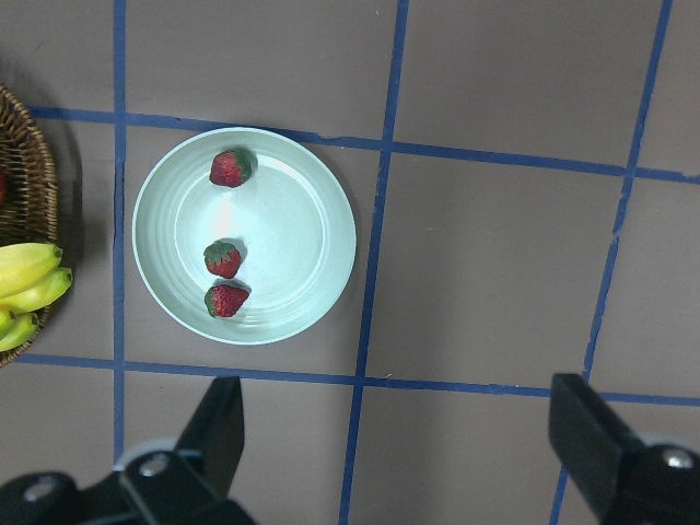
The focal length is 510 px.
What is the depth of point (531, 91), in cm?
46.9
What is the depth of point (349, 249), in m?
0.472
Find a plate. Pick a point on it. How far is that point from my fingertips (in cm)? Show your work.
Where the fingertips would meet: at (395, 385), depth ~ 15.9 cm
Plate: at (296, 235), depth ~ 47.6 cm
Ahead = object depth - fingertip depth = 47.6 - 15.9 = 31.7 cm
Right of the fingertips ~ -6.9 cm
Down from the fingertips ~ -6.2 cm
Straight-line distance = sqrt(ahead**2 + right**2 + down**2) = sqrt(31.7**2 + (-6.9)**2 + (-6.2)**2) = 33.0 cm
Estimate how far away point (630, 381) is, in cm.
54.7
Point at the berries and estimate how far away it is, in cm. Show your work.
Position in the image: (223, 258)
Opposite edges: (204, 252), (240, 264)
Size in pixels = sqrt((240 - 204)**2 + (264 - 252)**2) = 38 px
Real size ~ 3.4 cm
Depth = focal length * real size / size in pixels = 510 * 3.4 / 38 = 45.6 cm
